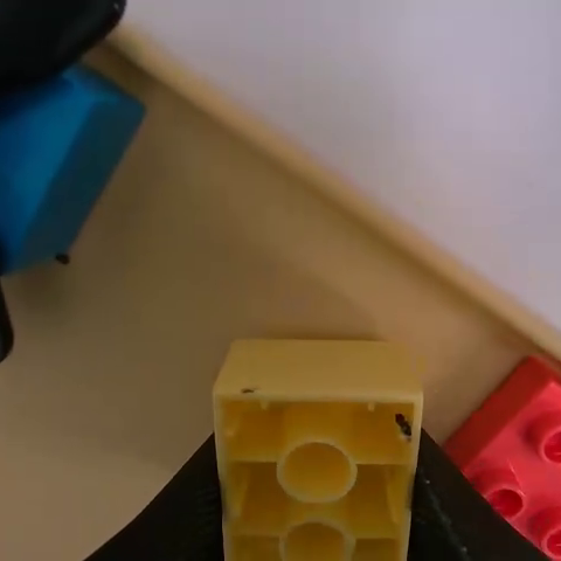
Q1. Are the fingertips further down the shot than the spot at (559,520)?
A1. no

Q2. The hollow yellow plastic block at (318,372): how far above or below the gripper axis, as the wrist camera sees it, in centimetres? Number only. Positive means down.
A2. -2.5

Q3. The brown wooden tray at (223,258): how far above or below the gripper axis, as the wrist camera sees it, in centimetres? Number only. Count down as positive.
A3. -3.8

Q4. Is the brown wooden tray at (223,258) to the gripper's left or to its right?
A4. left

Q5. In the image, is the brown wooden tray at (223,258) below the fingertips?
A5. no

